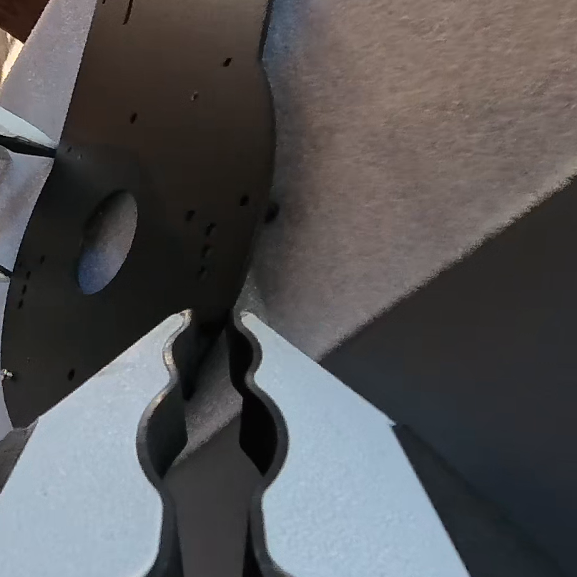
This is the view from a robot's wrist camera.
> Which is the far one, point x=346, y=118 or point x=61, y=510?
point x=346, y=118
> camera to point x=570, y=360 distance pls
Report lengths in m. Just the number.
0.107
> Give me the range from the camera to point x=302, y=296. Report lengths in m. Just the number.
0.148
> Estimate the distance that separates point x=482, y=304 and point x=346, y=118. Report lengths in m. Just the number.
0.064
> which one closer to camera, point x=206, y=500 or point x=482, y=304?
point x=482, y=304
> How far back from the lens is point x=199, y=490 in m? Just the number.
0.152
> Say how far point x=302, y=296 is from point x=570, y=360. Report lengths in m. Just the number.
0.063
